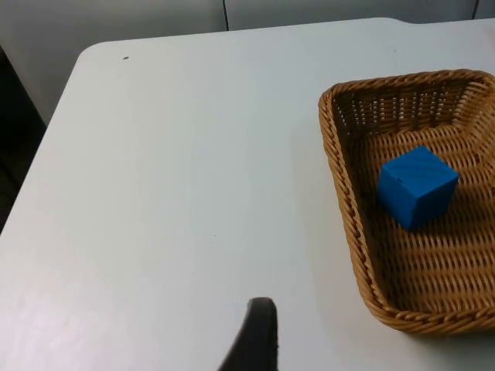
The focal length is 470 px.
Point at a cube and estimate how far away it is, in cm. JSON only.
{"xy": [418, 187], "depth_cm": 43.3}
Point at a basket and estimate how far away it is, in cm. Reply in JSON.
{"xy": [348, 209], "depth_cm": 42.4}
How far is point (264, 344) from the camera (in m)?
0.087
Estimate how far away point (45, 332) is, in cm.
44.8
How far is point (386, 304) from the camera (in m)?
0.360
